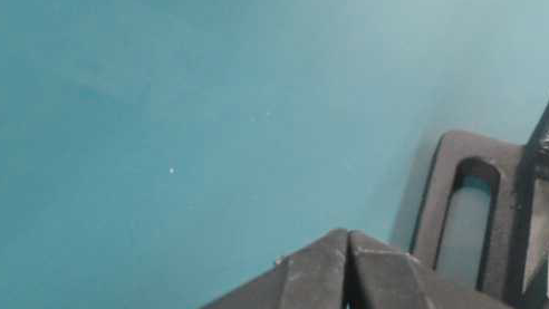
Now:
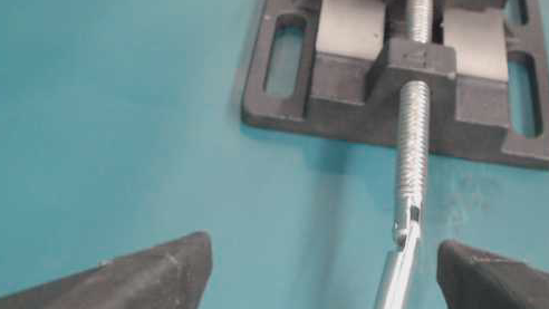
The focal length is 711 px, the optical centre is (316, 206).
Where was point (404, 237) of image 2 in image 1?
out of view
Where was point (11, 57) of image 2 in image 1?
out of view
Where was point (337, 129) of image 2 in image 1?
out of view
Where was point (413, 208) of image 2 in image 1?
out of view
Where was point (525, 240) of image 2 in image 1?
out of view
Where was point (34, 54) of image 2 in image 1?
out of view
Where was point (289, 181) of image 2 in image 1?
out of view
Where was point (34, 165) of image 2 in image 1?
out of view
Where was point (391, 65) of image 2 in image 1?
out of view
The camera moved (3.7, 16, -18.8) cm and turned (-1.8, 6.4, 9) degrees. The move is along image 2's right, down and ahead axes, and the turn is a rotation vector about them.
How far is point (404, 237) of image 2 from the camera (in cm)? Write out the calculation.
Same point in image 1: out of view, so can't triangulate
Depth by eye ≈ 27.5 cm
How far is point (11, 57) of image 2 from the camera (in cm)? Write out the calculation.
Same point in image 1: out of view, so can't triangulate
Depth by eye ≈ 37.0 cm
